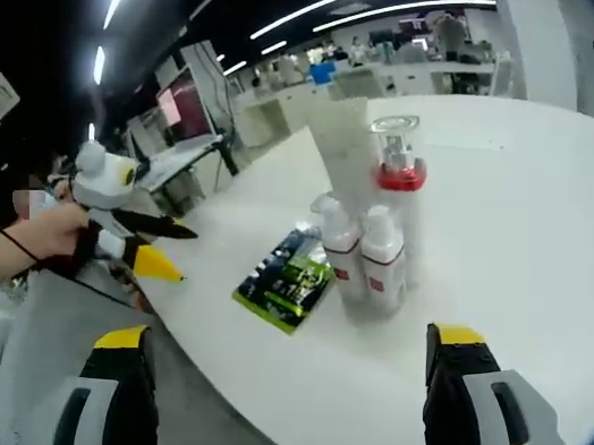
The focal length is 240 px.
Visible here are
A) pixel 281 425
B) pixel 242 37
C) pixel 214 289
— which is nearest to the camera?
pixel 281 425

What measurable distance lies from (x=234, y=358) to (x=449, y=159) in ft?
1.61

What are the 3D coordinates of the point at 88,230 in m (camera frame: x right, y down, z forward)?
(-0.261, 0.010, 0.219)

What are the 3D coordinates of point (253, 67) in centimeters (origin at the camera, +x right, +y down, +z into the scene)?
(-87.7, -322.8, 418.7)

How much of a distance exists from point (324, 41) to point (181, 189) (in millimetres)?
4374

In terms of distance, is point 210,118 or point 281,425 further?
point 210,118

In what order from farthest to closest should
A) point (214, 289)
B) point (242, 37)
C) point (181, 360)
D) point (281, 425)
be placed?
point (242, 37) → point (214, 289) → point (181, 360) → point (281, 425)

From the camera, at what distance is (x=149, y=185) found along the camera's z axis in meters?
0.58

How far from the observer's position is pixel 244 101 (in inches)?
130.57

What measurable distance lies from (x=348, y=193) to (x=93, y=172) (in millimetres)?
276

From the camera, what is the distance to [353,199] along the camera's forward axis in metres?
0.21

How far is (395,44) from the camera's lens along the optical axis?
337.1 cm

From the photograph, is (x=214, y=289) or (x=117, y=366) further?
(x=214, y=289)

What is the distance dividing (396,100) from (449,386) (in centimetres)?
111.9

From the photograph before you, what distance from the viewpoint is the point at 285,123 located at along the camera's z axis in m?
3.31

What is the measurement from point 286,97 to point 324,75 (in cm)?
56.7

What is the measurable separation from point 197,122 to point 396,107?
0.72 metres

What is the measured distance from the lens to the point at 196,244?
1.525ft

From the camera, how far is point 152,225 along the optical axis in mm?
287

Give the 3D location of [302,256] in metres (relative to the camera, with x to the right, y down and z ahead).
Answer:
(0.007, 0.046, 0.323)

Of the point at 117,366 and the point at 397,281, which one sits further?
the point at 397,281

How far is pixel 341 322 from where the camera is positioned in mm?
227

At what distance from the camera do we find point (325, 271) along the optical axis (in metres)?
0.29
